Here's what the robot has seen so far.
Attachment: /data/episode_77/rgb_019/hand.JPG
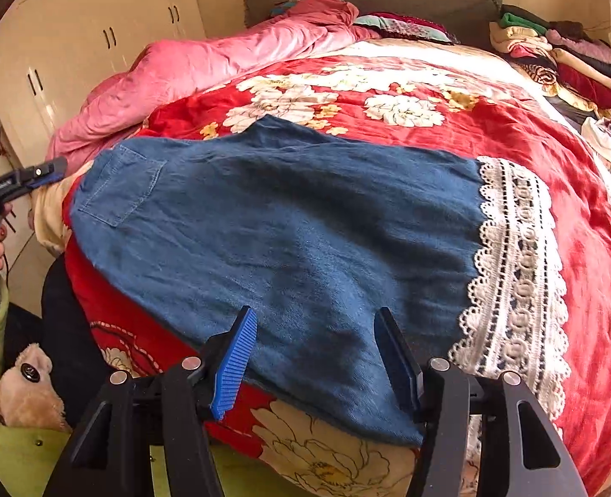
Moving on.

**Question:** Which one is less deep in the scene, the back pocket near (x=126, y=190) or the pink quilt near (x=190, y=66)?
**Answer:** the back pocket

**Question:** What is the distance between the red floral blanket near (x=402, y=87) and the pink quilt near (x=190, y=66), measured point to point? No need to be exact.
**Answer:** approximately 52 centimetres

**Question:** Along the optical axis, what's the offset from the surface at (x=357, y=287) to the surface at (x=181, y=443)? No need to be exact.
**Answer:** approximately -10 centimetres

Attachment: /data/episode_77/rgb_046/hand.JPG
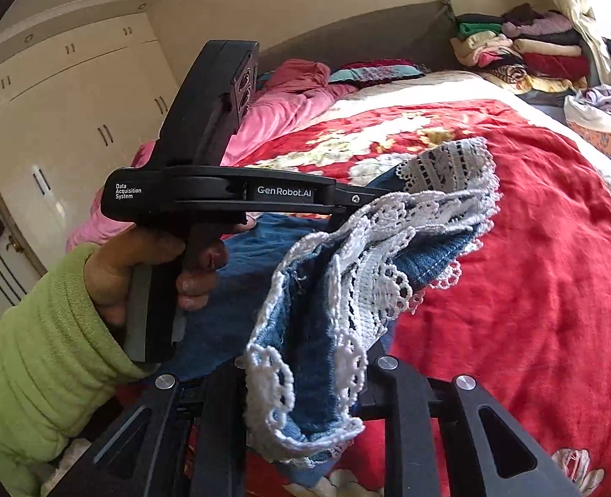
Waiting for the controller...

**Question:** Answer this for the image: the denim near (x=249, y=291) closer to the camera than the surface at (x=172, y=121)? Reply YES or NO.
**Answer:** NO

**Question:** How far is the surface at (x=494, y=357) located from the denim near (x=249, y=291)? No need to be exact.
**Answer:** approximately 20 centimetres

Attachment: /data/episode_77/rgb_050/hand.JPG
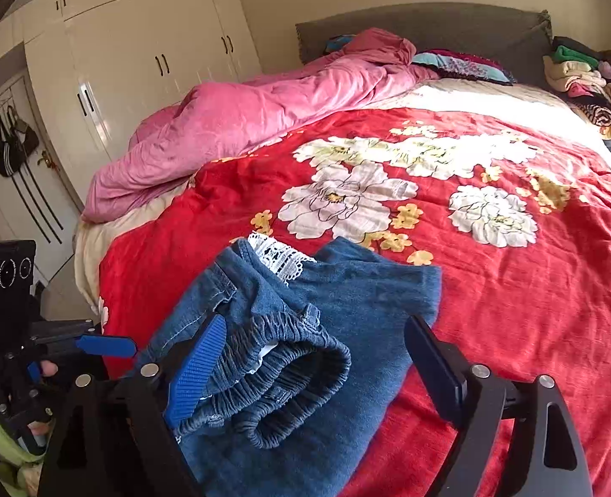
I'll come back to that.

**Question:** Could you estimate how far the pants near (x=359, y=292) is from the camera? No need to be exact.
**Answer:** approximately 18 centimetres

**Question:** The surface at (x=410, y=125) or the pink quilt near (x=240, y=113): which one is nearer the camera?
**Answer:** the surface at (x=410, y=125)

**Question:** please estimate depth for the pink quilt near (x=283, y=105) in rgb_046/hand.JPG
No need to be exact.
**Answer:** approximately 97 centimetres

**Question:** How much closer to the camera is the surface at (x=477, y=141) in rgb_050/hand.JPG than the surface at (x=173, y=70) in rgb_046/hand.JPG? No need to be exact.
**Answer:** 191 centimetres

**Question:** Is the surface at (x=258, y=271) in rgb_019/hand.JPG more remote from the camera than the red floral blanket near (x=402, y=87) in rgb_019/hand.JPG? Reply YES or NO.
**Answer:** NO

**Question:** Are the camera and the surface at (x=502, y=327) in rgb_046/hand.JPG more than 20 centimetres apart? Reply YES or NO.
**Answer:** NO

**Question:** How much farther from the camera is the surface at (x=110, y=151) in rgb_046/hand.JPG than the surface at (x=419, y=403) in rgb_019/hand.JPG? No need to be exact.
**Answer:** 175 centimetres

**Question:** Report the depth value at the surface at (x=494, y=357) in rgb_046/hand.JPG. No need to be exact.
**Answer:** approximately 11 centimetres

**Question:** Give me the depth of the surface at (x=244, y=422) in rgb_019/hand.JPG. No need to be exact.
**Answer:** approximately 15 centimetres

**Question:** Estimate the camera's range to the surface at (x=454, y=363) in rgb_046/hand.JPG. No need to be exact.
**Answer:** approximately 12 centimetres

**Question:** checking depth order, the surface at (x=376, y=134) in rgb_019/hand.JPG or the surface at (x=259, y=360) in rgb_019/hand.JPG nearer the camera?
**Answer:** the surface at (x=259, y=360) in rgb_019/hand.JPG

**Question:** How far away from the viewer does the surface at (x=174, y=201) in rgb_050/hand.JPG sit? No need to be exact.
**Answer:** approximately 46 centimetres

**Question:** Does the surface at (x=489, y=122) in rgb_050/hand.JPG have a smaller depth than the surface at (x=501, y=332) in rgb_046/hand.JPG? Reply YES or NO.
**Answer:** NO

